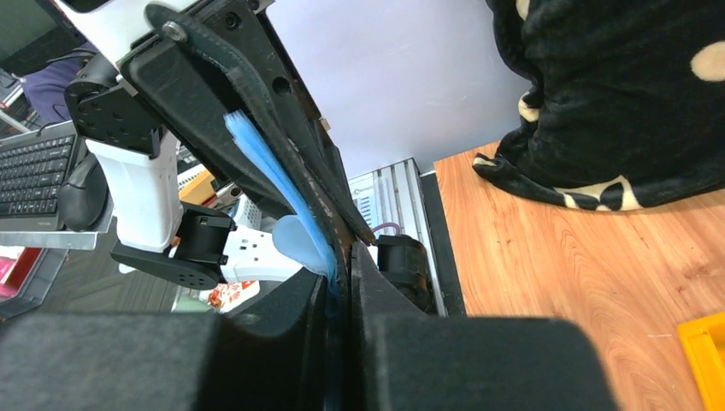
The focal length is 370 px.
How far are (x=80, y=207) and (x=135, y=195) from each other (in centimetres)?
15.4

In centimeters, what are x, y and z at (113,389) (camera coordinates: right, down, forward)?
(-2.0, 1.5, 2.9)

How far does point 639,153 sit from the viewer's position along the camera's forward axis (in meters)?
0.46

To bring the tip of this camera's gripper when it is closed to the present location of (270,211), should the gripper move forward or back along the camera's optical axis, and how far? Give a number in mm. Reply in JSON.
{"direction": "forward", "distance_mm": 62}

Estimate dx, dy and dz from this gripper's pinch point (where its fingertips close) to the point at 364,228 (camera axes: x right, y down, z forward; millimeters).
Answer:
(8, -8, 19)

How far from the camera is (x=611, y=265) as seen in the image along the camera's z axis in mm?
488

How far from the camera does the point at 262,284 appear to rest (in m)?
0.73

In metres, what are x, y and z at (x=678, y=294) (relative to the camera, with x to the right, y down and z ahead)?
(0.384, 0.110, 0.438)

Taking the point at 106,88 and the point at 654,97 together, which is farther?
the point at 654,97

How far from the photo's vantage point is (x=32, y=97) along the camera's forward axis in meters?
1.05

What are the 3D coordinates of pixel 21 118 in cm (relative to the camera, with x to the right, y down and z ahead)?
(-300.0, -75.3, 324.3)

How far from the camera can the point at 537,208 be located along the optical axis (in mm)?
583

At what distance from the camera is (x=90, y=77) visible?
0.801 ft

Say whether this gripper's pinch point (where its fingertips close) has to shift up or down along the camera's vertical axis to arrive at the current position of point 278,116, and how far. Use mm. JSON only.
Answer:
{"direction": "up", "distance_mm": 56}

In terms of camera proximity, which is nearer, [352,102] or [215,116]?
[215,116]

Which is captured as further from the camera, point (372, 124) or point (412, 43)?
point (372, 124)

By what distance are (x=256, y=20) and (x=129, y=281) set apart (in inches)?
106.37

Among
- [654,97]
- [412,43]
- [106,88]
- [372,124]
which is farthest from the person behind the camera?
[372,124]

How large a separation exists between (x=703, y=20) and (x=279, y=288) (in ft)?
1.52

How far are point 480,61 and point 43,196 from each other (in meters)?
0.68

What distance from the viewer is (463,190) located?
66.3 cm

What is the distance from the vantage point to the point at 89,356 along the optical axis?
0.03 metres

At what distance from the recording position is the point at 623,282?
471 mm

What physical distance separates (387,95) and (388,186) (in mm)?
184

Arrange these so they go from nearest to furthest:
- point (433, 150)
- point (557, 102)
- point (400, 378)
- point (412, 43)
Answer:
point (400, 378) → point (557, 102) → point (412, 43) → point (433, 150)

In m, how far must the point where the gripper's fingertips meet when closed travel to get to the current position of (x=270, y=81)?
0.08

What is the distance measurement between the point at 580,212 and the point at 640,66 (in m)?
0.23
